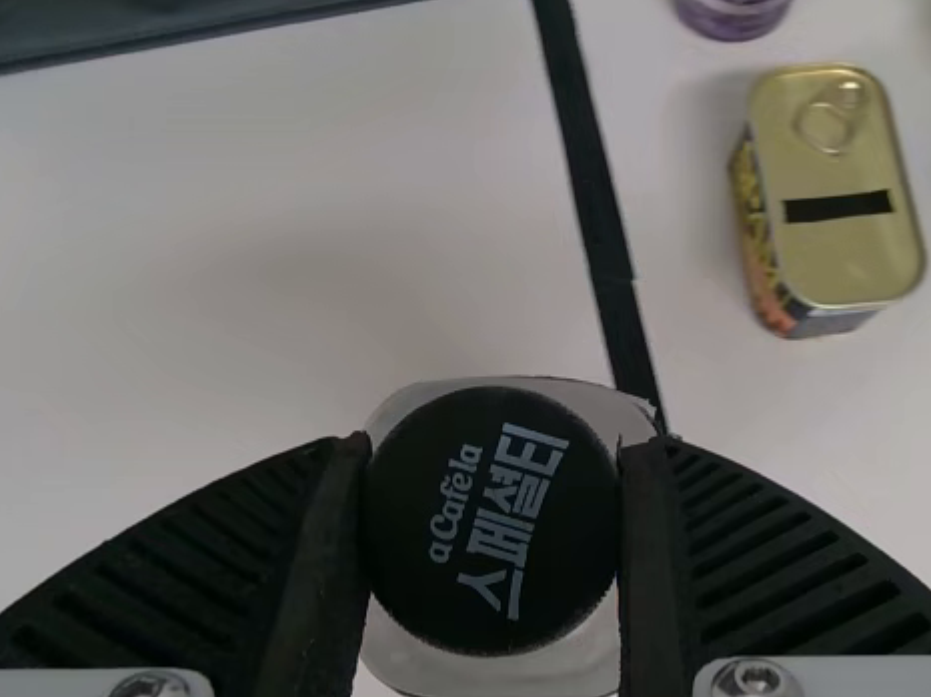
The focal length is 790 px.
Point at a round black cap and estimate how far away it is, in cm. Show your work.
Location: (491, 487)
Edge pixels: (491, 387), (491, 653)
Apparent span = 653 - 387 = 266 px
Physical span ≈ 3.7 cm
Distance = focal length × physical span / apparent span = 790 × 3.7 / 266 = 11.0 cm
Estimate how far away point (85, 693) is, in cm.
6.3
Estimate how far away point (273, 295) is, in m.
0.34
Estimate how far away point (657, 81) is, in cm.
35.8
